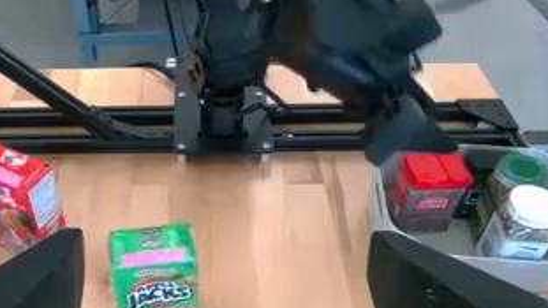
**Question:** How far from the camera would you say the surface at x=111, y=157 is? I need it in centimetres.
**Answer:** 72.0 centimetres

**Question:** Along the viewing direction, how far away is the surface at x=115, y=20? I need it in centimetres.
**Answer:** 214.0 centimetres

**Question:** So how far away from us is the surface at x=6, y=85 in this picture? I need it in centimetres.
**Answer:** 81.2 centimetres

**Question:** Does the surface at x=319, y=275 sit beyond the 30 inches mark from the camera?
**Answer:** Nope

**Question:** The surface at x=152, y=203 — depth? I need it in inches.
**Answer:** 26.3 inches

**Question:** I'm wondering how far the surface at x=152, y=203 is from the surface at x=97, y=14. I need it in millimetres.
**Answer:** 1543 millimetres

